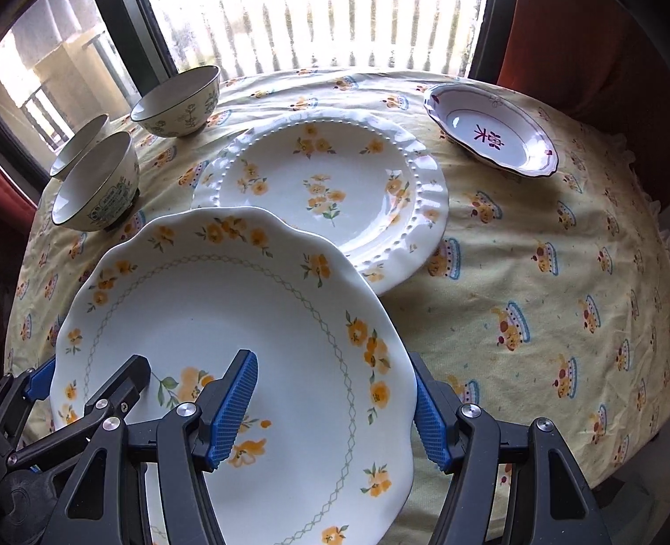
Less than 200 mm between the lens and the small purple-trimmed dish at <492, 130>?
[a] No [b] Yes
[a]
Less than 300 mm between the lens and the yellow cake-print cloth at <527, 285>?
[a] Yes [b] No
[a]
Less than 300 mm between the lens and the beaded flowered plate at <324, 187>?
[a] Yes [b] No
[a]
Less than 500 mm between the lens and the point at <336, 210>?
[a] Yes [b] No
[a]
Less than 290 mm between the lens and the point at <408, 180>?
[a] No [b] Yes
[b]
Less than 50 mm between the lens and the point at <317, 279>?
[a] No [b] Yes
[a]
